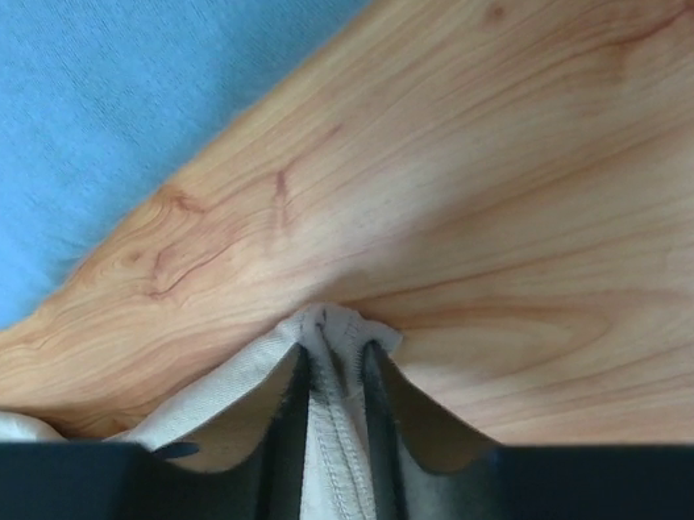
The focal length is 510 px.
Need depth of the beige t-shirt located at (337, 500) from the camera. Report lengths in cm.
Answer: 16.5 cm
